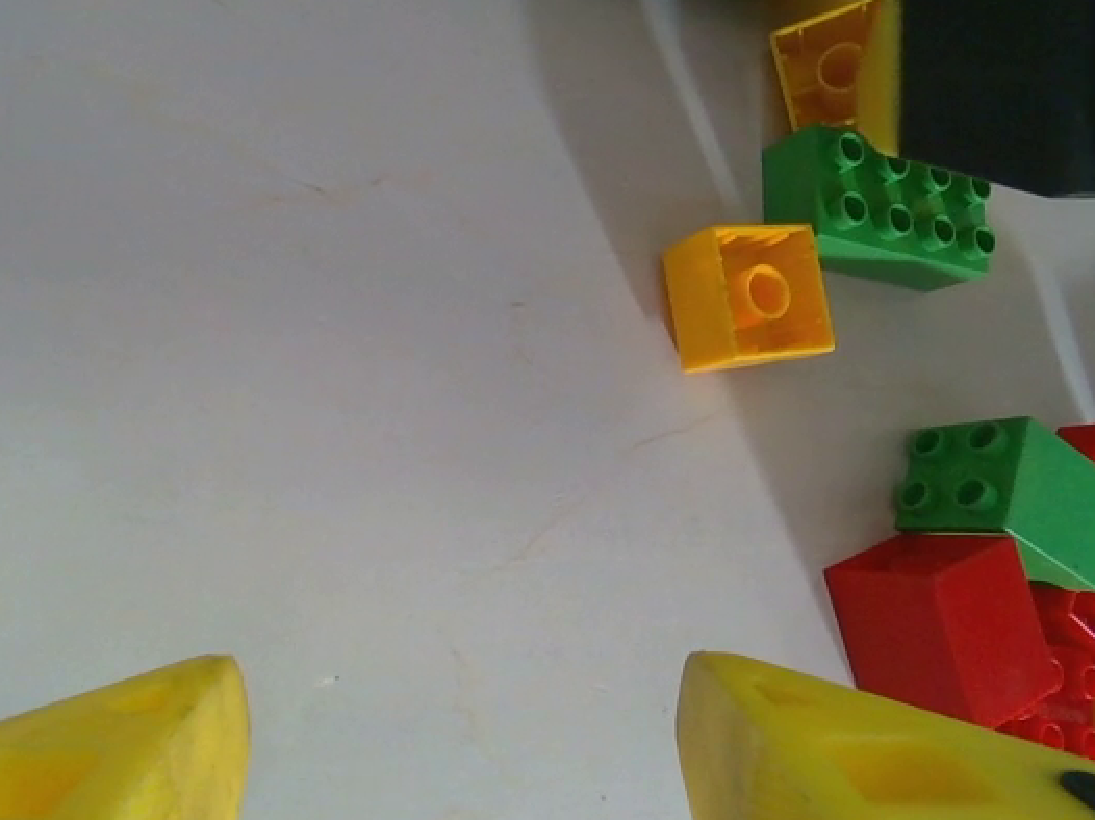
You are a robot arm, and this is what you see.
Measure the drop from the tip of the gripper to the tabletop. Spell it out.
seventy-six millimetres

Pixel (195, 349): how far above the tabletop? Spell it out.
zero millimetres

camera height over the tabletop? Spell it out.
one hundred sixty-six millimetres

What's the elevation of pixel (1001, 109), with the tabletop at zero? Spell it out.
seventy-six millimetres

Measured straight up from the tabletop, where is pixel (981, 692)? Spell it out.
thirty-one millimetres

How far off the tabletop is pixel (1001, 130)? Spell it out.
seventy-five millimetres

